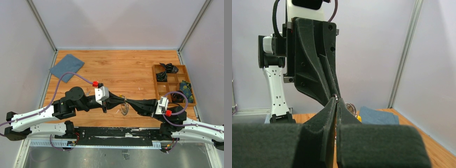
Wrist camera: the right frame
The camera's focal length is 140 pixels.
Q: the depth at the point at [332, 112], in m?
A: 0.101 metres
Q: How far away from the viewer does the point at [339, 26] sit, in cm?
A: 75.5 centimetres
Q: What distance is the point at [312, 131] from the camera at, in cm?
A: 4.2 centimetres
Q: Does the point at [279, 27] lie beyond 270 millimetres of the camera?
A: yes
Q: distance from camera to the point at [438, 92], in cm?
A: 73.5 centimetres
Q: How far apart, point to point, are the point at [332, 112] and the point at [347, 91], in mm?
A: 814 millimetres
